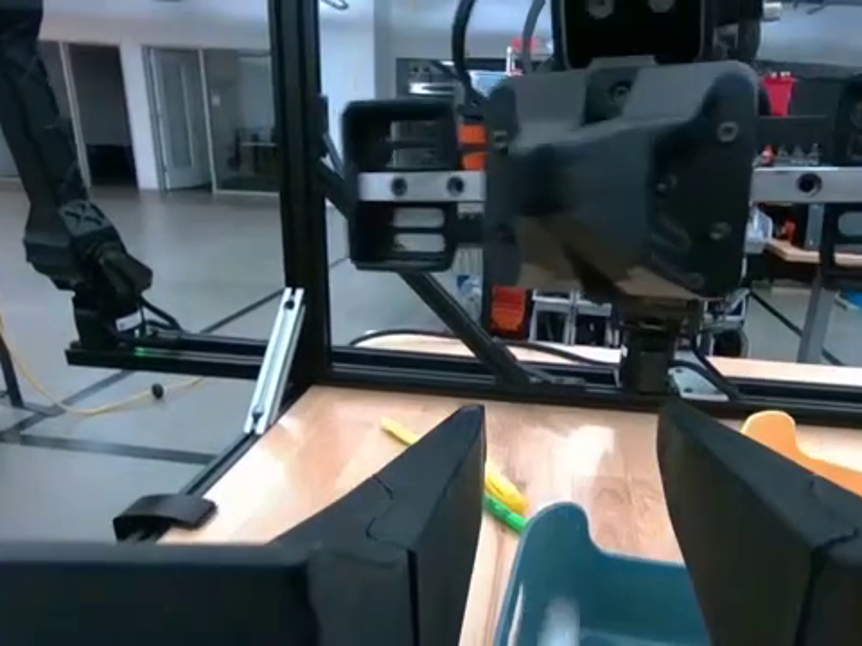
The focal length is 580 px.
What lateral offset separates the teal bin at (x=629, y=598) from the gripper's fingertips (millimeters)?
Answer:
54 to the right
How far in front of the end effector tip, along its axis, is the teal bin at (x=629, y=598) (millimeters)? Leave out the unit.
Answer:
148
Before grasping the green marker at (x=501, y=512), what lateral and vertical alignment move is needed (millimeters)?
Answer:
18 to the left, 224 down
To aim at the teal bin at (x=629, y=598), must I shift up or down in what my camera sees?
Answer:
down
What's the along-axis gap between the gripper tips and the green marker at (x=501, y=512) (millimeters)? Leave out the unit.
Answer:
257
